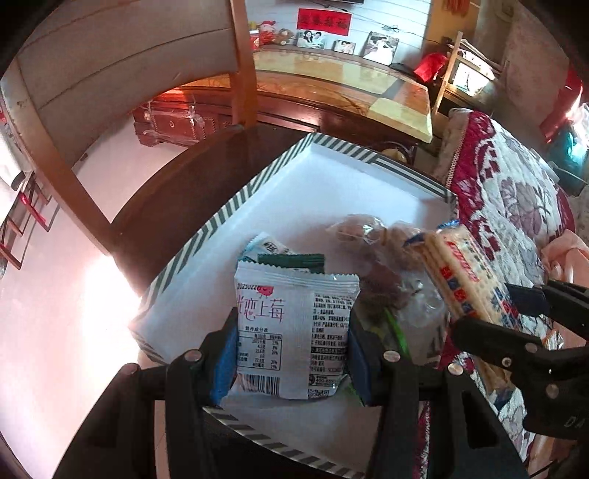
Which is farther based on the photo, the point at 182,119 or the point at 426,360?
the point at 182,119

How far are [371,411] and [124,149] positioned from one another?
5.559 feet

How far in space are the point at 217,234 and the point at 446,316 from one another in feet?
0.708

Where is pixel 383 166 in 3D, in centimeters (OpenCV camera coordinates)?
(12.4, -11.8, 27.0)

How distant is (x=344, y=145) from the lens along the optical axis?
0.915ft

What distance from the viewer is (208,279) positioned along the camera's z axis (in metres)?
0.194

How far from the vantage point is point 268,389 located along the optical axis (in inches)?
3.54

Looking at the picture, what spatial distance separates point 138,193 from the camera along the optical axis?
0.851ft

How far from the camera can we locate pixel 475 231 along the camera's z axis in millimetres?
269

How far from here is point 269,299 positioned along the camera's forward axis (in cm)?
10.2

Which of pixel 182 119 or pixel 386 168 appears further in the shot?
pixel 182 119

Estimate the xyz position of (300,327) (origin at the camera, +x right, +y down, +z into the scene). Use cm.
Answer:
(0.4, 3.2, 9.7)

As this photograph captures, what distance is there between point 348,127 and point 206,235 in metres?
0.497

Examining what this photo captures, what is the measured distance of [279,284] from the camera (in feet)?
0.346

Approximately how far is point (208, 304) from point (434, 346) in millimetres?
191

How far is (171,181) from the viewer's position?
0.902ft

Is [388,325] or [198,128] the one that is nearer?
[388,325]
